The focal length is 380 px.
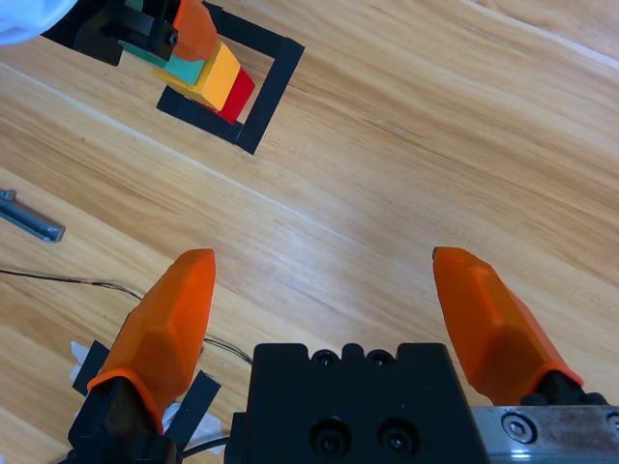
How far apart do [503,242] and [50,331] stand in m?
0.431

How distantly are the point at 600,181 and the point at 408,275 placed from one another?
169 mm

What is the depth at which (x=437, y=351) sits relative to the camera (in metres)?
0.081

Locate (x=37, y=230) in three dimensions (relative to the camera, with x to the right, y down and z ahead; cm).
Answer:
(-25.6, -0.9, 35.2)

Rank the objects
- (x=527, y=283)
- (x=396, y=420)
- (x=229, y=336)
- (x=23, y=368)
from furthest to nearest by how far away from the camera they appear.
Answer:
(x=23, y=368)
(x=229, y=336)
(x=527, y=283)
(x=396, y=420)

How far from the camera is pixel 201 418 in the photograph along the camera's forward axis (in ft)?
1.171

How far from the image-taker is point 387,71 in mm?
316

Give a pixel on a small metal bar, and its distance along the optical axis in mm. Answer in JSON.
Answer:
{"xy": [29, 223], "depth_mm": 353}

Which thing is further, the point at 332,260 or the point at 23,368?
the point at 23,368

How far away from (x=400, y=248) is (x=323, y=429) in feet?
0.876

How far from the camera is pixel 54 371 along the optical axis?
0.374 metres

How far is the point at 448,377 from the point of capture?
0.075 metres

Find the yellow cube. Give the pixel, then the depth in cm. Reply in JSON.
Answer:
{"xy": [221, 77], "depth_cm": 26.9}

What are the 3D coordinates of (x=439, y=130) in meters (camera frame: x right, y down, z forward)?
(0.108, -0.091, 0.314)

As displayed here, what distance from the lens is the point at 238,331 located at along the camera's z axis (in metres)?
0.347

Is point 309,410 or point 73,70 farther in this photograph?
point 73,70

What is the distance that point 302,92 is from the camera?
32.6cm

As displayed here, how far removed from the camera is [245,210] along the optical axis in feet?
1.113

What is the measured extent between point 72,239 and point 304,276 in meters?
0.229
